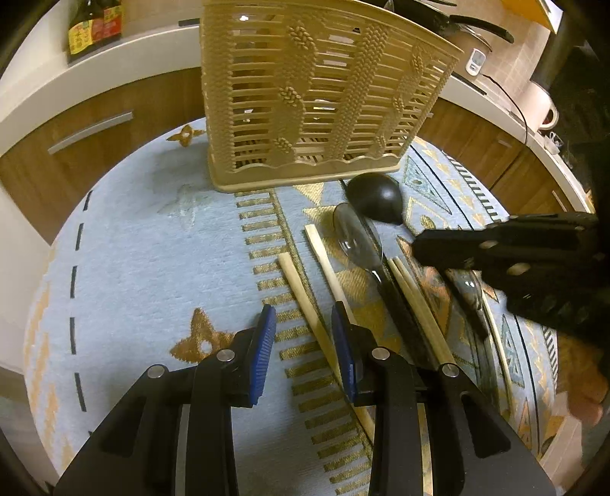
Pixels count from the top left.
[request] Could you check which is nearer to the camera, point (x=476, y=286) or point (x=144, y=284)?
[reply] point (x=144, y=284)
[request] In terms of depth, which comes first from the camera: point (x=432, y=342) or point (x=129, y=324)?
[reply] point (x=129, y=324)
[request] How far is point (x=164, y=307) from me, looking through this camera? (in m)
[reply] approx. 0.12m
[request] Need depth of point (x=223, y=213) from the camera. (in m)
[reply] approx. 0.16m
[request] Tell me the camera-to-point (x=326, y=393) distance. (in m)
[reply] approx. 0.11m
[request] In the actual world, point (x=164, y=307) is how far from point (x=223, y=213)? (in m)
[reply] approx. 0.08m
